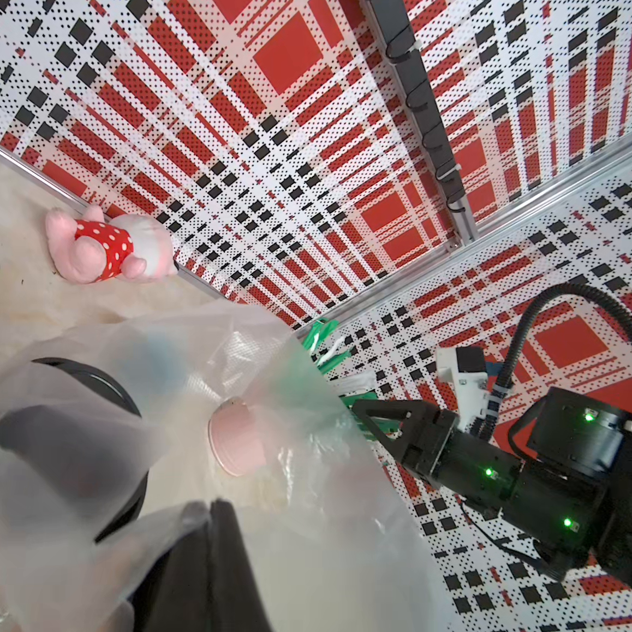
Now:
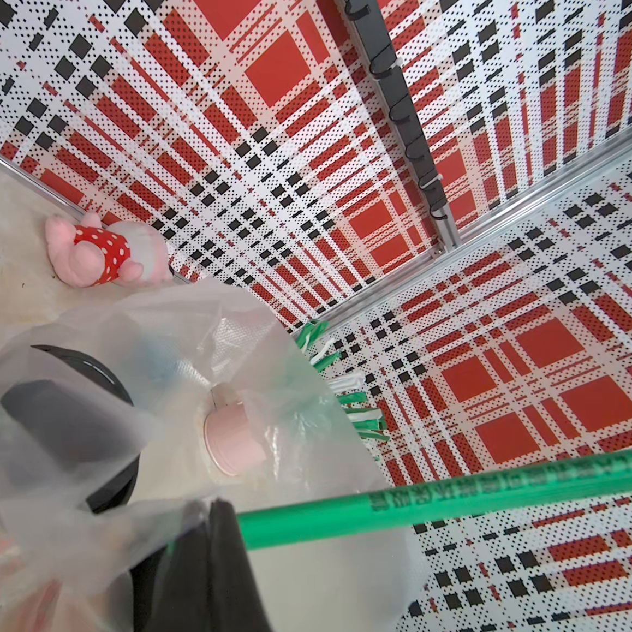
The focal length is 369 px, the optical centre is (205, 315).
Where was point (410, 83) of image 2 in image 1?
[429, 68]
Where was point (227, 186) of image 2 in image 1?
[234, 178]
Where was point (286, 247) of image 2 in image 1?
[295, 240]
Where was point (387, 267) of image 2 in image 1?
[400, 260]
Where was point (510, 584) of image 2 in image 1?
[522, 590]
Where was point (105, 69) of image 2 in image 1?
[106, 55]
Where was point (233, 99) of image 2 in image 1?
[241, 85]
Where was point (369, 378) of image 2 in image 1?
[380, 375]
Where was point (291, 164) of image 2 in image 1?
[301, 154]
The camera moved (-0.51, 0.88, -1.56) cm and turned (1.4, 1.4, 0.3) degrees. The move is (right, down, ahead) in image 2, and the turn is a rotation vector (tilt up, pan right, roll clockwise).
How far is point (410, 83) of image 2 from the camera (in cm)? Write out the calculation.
In image 1: (429, 68)
Lens distortion: small, but non-square pixels can throw off triangulation
Depth by eye ≈ 54.5 cm
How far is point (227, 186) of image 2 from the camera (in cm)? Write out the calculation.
In image 1: (234, 178)
Lens distortion: small, but non-square pixels can throw off triangulation
Depth by eye ≈ 64.9 cm
